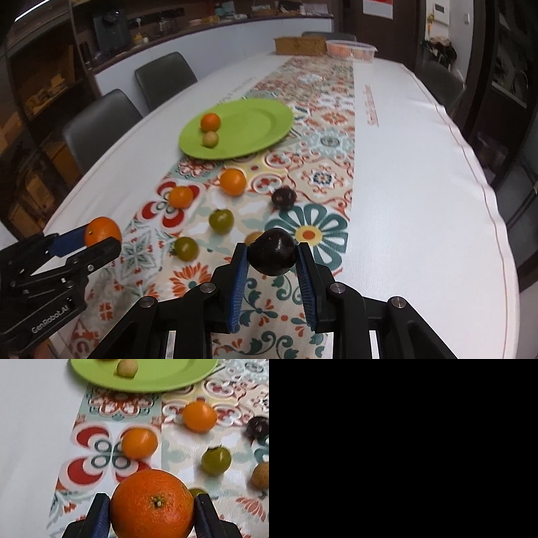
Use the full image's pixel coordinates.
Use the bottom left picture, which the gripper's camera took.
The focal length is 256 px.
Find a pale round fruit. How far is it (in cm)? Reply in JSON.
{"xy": [126, 367], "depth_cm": 32.2}
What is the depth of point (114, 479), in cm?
23.7
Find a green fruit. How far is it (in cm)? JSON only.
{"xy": [215, 461], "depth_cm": 22.9}
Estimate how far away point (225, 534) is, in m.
0.087
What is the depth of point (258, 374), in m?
0.366
